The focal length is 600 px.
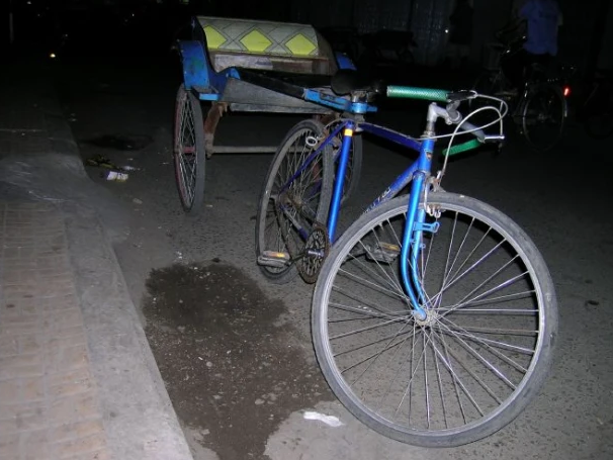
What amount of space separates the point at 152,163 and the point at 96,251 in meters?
2.77

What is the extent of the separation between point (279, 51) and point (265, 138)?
2592mm

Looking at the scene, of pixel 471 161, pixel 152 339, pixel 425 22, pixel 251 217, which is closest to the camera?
pixel 152 339

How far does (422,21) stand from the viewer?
1918cm

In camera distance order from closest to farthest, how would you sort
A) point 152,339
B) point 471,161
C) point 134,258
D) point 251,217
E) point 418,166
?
point 418,166 < point 152,339 < point 134,258 < point 251,217 < point 471,161

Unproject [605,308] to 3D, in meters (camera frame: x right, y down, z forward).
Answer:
(1.95, 0.51, 3.86)

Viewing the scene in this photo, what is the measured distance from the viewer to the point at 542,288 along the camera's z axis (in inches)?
87.6

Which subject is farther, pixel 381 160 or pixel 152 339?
pixel 381 160

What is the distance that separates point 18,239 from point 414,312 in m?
2.74

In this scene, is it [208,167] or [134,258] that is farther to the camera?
[208,167]

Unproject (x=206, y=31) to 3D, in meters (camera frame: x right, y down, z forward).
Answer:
(-0.88, -1.76, 5.32)

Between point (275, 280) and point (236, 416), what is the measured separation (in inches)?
50.2

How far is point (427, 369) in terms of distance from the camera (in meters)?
3.17

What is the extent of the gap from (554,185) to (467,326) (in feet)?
11.6

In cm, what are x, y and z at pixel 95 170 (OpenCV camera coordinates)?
(-212, -60, 608)

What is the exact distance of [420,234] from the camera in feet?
8.20

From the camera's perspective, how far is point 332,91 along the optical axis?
10.9 ft

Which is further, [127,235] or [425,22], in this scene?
[425,22]

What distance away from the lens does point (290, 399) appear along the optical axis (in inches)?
113

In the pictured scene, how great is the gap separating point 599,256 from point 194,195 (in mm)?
3224

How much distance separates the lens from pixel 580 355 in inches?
131

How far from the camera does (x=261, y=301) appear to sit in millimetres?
3744

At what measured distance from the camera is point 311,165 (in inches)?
141
